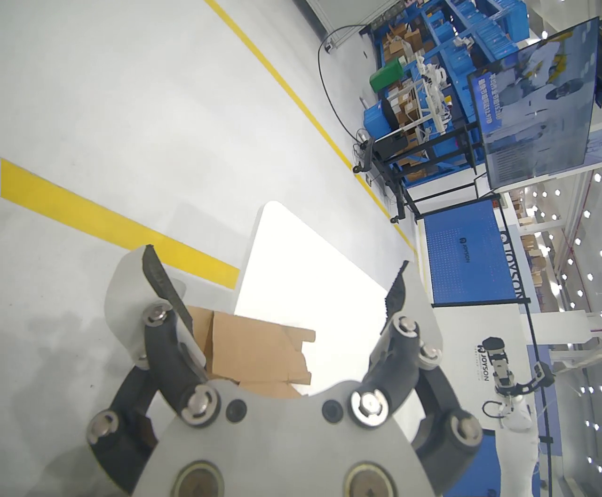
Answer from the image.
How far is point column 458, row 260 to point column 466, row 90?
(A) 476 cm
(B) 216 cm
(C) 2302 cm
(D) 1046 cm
B
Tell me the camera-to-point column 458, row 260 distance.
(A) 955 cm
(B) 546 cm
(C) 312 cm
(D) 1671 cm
C
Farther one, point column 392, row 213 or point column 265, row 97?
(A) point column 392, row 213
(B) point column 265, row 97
A
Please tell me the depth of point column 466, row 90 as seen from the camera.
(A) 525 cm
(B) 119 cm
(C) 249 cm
C
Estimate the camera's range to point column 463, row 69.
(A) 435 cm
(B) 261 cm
B
